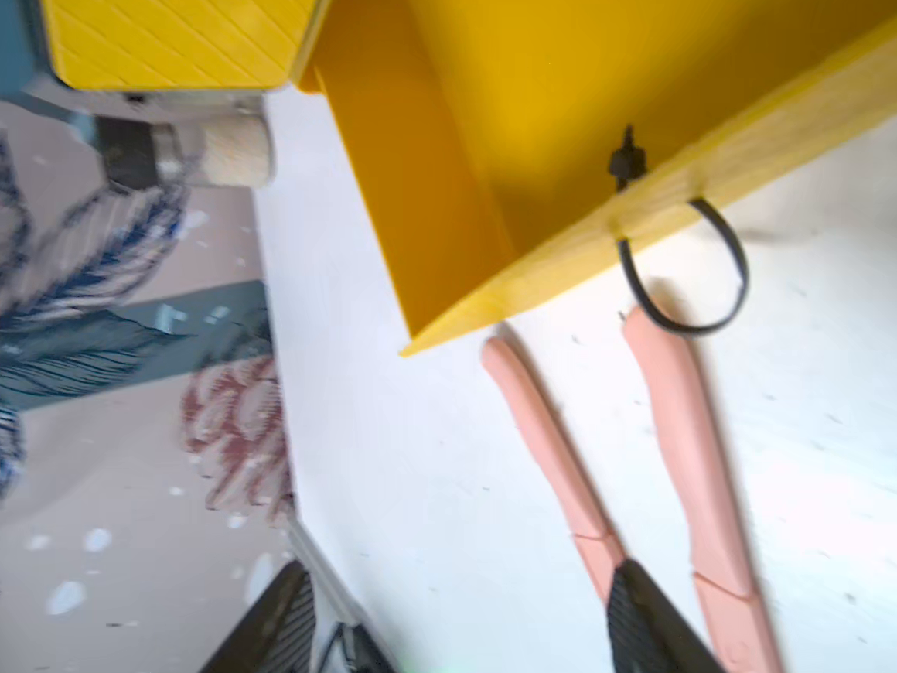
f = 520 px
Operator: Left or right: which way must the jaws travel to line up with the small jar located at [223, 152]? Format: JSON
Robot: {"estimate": "left"}
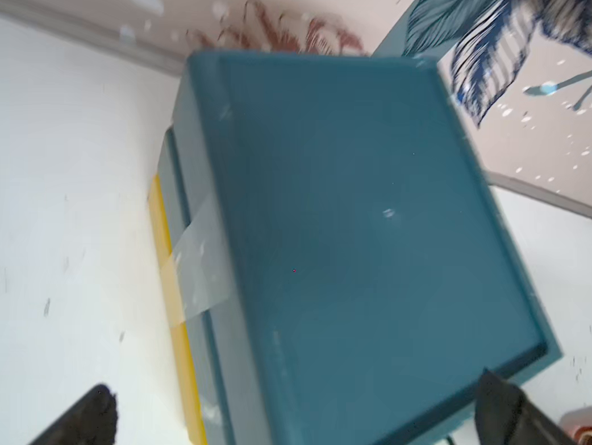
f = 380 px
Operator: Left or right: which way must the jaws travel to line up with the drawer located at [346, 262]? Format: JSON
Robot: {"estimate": "right"}
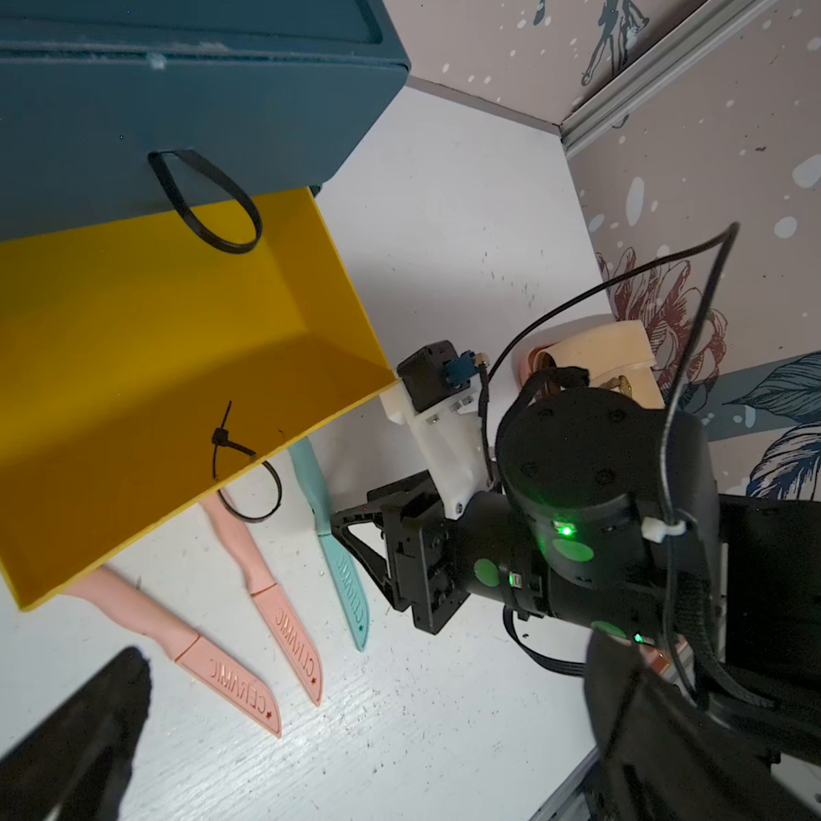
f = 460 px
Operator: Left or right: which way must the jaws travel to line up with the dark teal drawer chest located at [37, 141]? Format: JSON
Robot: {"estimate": "left"}
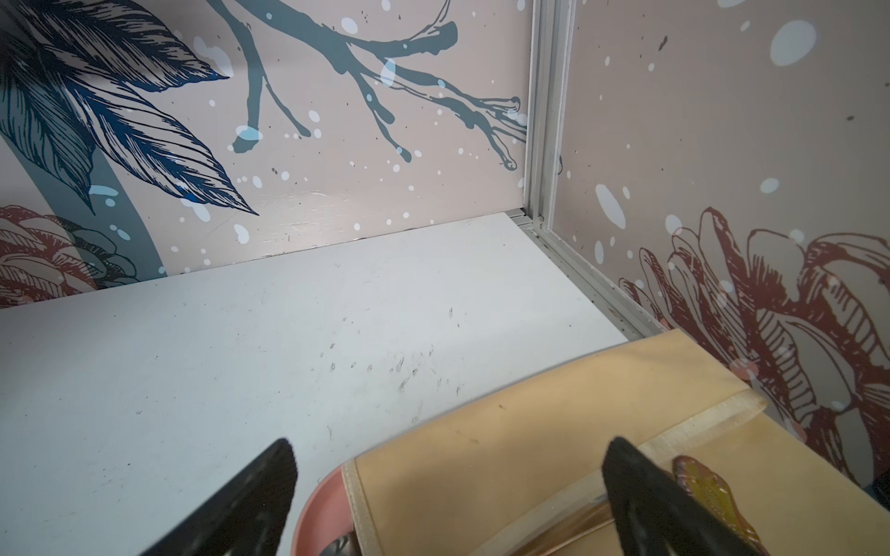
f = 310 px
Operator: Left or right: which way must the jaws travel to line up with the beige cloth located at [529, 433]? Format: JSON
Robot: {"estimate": "right"}
